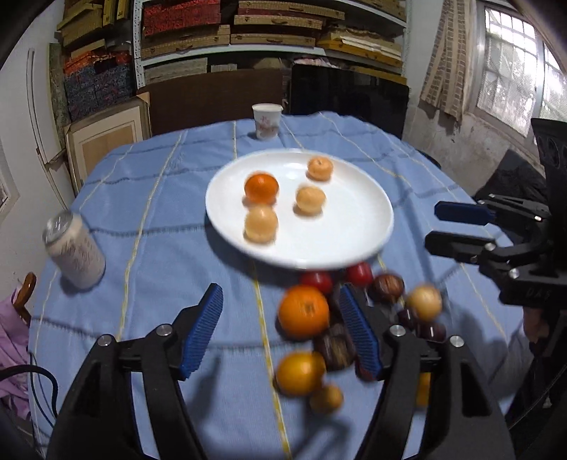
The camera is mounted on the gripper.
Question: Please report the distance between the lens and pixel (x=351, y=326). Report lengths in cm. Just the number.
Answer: 9.3

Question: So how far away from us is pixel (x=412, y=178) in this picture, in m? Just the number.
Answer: 0.410

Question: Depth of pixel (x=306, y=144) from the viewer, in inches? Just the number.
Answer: 19.7

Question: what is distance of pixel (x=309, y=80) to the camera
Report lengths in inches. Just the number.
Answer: 42.3

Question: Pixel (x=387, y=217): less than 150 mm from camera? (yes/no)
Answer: No

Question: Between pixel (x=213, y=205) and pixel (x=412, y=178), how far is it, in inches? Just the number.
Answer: 16.3

